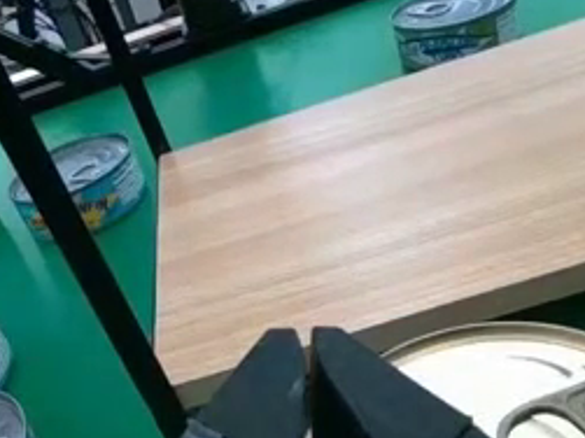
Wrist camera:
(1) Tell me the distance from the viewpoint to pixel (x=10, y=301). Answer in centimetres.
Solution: 45.0 centimetres
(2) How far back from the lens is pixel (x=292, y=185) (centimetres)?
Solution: 38.8 centimetres
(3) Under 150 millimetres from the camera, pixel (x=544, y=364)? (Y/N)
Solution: N
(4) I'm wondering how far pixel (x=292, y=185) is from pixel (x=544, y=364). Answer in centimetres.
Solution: 21.4 centimetres
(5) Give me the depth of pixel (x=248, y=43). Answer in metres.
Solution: 0.752 metres
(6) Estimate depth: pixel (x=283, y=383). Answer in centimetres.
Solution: 8.3 centimetres
